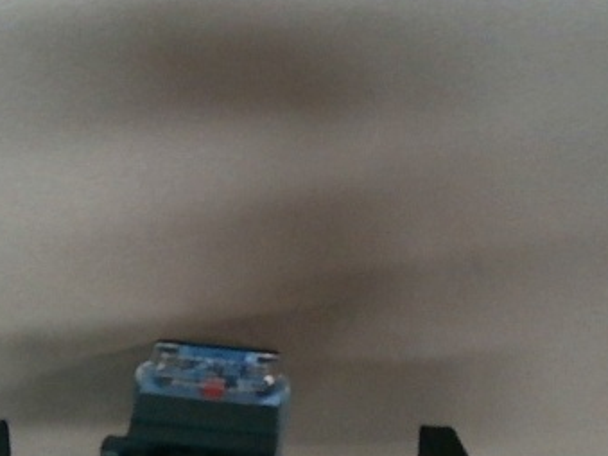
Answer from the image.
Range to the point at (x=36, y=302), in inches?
approx. 6.9 inches
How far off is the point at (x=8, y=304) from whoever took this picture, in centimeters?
approx. 17.6 centimeters
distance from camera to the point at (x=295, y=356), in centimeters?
approx. 18.5 centimeters
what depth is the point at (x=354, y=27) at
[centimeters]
approx. 15.7 centimeters
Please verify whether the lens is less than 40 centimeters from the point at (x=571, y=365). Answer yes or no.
yes
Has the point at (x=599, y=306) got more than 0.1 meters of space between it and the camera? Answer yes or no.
yes
